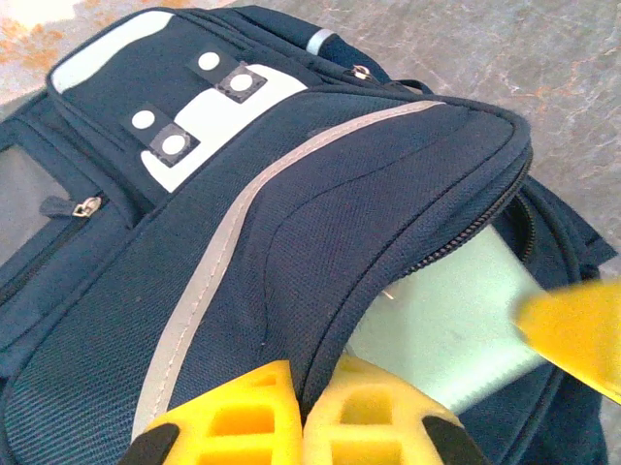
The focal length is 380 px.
### Camera distance of the point at (181,55)?
10.7in.

### What depth does the camera see the backpack near (291,242) at?
4.6in.

### I want the one farther from the camera, the point at (243,393) or the point at (210,103).
The point at (210,103).

### What is the distance between the camera and the point at (18,74)?
14.5in.

### Give me the range from the camera to the point at (242,381).
3.0in.

### closest to cam between the point at (107,360) and the point at (213,349)?
The point at (213,349).

